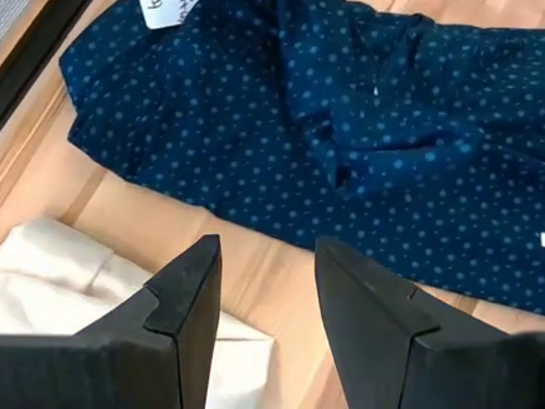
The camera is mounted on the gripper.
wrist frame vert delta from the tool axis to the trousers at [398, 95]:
Up: 0.5 inches.
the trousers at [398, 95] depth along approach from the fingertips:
9.4 inches.
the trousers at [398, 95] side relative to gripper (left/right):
Right.
